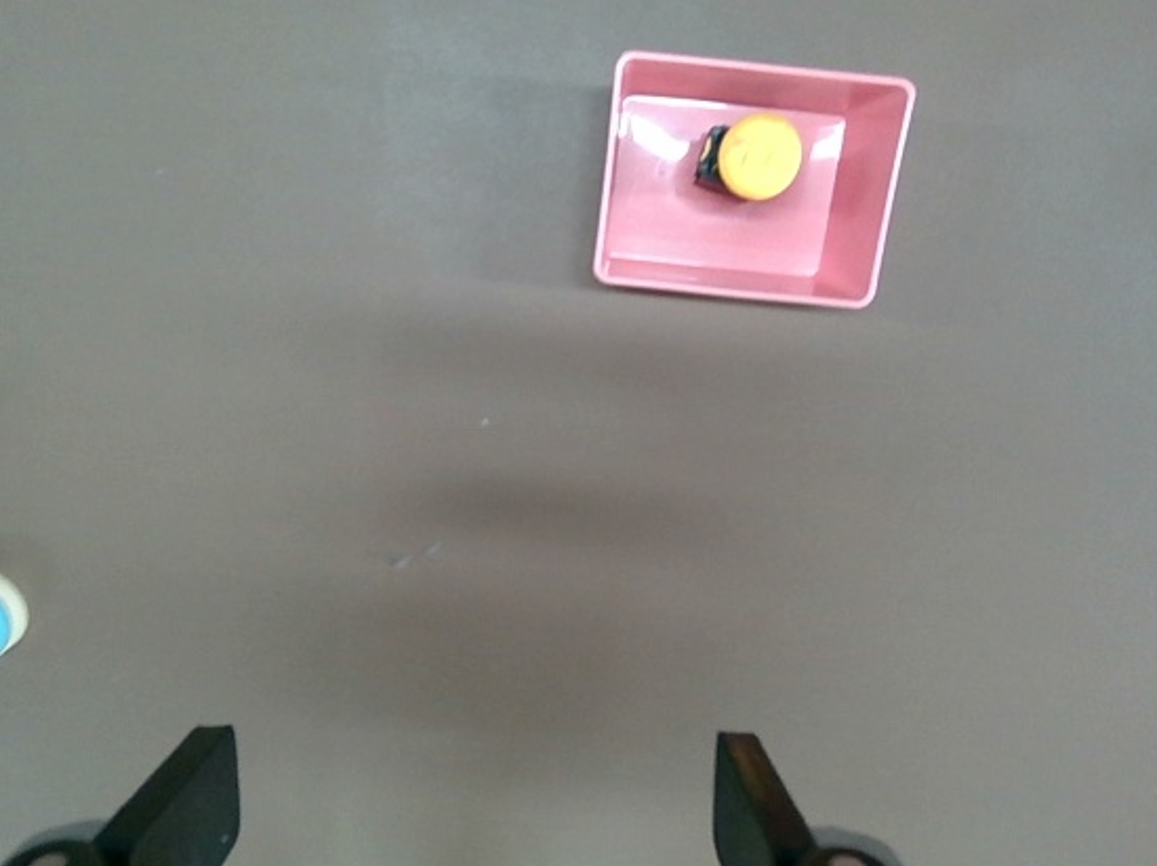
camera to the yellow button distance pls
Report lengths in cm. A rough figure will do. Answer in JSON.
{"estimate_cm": 38}

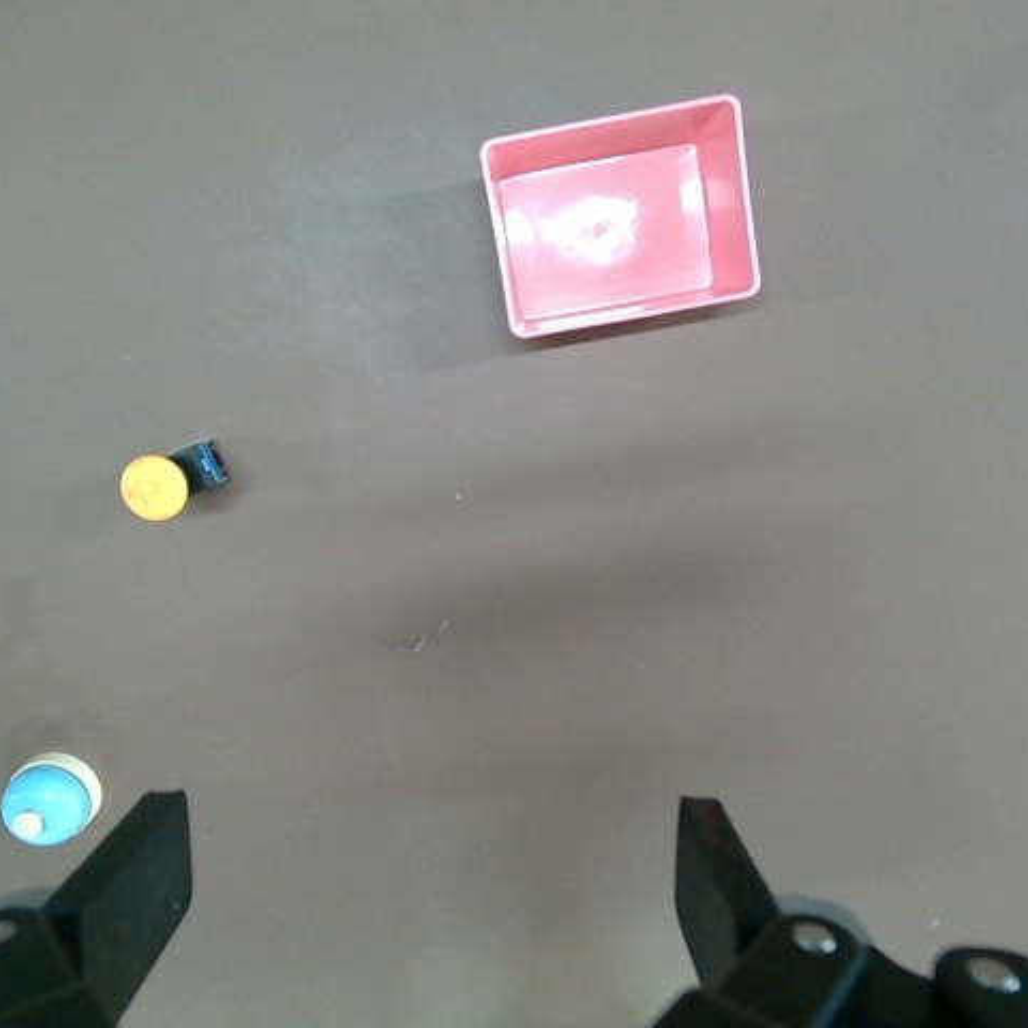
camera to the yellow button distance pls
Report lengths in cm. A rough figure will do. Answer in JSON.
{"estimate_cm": 48}

